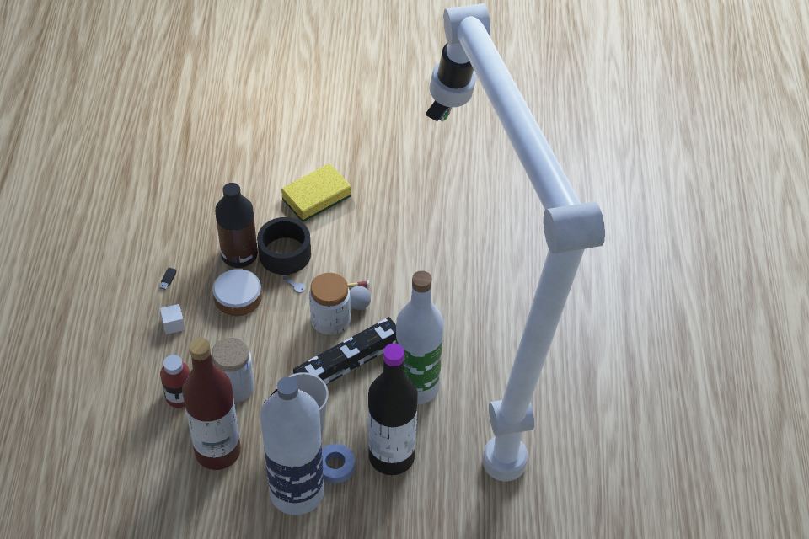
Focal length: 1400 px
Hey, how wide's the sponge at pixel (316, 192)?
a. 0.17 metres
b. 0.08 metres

b

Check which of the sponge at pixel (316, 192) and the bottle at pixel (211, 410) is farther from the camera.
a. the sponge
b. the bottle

a

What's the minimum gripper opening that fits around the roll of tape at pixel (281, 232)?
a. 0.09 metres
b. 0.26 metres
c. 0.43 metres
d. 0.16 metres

a

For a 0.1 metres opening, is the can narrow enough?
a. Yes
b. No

a

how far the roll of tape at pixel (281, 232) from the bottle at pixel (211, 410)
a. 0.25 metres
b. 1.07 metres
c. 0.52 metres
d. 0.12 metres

c

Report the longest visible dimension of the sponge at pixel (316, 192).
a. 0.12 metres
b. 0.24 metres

a

